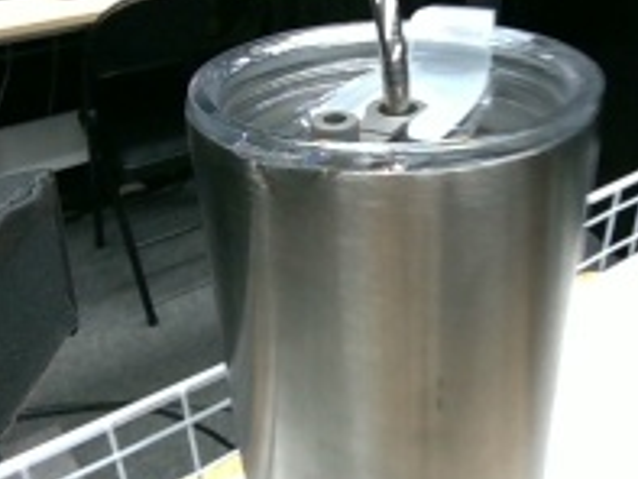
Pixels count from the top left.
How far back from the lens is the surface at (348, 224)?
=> 11.7 cm
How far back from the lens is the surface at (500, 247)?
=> 11.9 cm
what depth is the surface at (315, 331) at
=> 12.9 cm
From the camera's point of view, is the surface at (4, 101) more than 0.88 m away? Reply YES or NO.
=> YES
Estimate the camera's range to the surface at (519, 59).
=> 15.3 cm
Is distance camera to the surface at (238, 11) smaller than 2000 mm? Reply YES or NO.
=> YES
